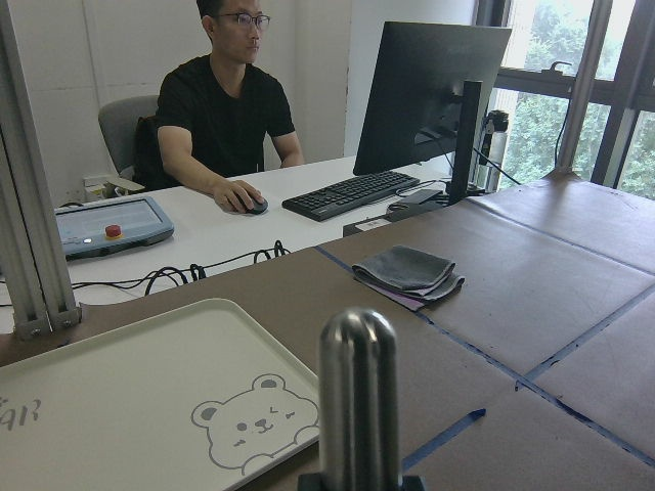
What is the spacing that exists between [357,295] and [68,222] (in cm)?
72.6

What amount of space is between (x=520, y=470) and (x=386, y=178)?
43.21 inches

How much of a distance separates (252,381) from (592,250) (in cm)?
64.8

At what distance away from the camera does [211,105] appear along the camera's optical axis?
1531 millimetres

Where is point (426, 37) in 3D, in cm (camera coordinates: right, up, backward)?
(20.2, 43.5, -98.0)

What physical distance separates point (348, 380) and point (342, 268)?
2.045 ft

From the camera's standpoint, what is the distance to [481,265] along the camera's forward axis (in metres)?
0.77

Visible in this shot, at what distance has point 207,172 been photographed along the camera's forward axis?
1.35m

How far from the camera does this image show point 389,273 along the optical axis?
2.308ft

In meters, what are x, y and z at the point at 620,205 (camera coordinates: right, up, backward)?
(0.643, 0.095, -1.044)

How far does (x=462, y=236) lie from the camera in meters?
0.86

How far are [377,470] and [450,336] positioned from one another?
50.1 centimetres

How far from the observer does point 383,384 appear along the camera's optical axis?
0.388 feet

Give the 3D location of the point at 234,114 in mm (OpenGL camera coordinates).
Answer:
(-308, 444, -1575)

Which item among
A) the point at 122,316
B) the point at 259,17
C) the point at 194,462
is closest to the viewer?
the point at 194,462

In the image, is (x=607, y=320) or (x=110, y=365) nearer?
(x=110, y=365)

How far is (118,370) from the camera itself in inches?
20.13

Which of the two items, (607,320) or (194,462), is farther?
(607,320)

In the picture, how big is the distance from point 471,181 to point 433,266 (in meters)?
0.58

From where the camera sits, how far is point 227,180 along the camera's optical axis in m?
1.29

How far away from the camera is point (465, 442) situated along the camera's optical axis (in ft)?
1.46

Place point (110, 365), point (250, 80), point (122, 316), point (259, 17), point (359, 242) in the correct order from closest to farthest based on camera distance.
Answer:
point (110, 365) → point (122, 316) → point (359, 242) → point (259, 17) → point (250, 80)

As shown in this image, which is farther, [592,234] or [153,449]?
[592,234]
